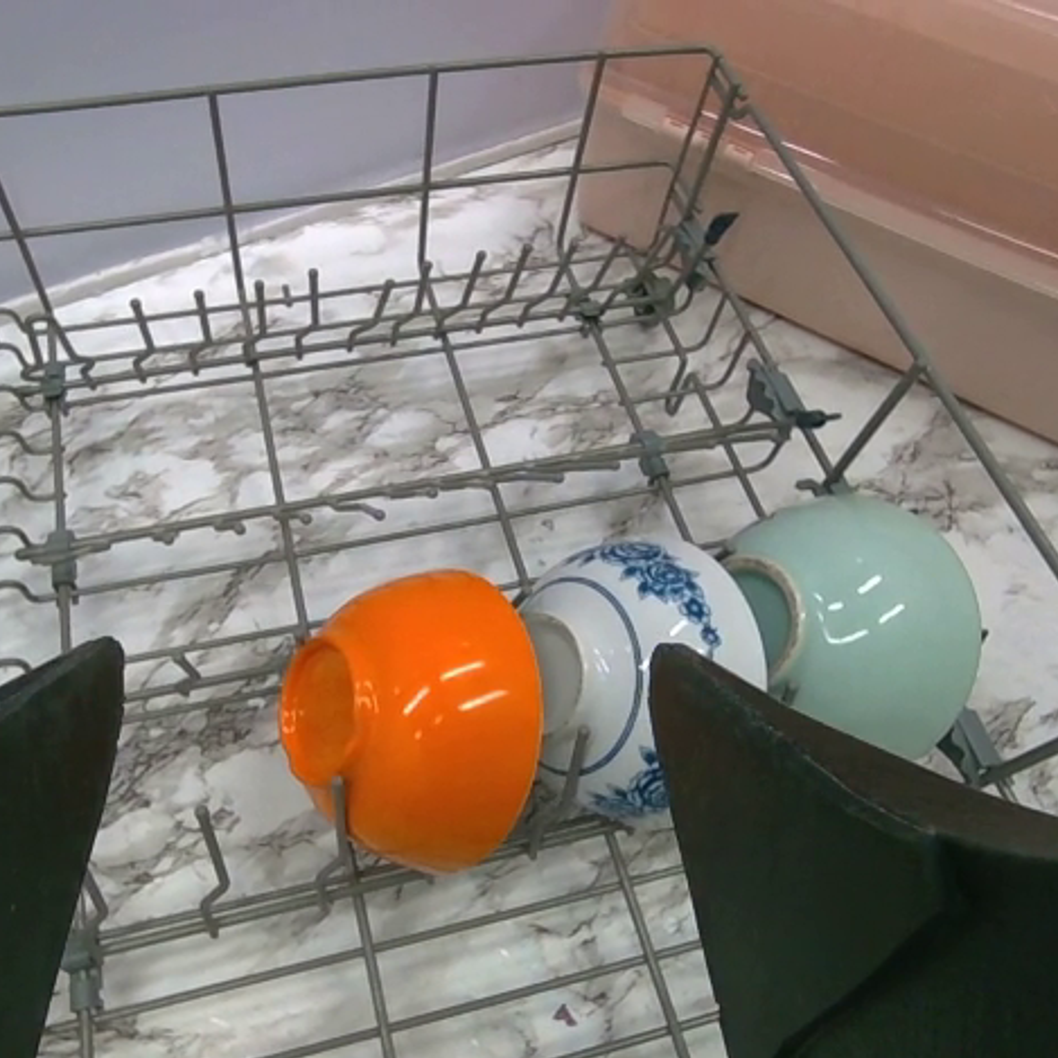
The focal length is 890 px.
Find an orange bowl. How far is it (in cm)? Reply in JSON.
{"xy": [413, 693], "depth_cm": 30.2}
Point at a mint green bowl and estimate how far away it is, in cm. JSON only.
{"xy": [860, 596], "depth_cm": 32.5}
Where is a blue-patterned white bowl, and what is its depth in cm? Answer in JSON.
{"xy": [621, 598], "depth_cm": 32.4}
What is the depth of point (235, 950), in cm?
37.4
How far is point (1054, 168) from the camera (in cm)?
42.4
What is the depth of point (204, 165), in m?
0.557
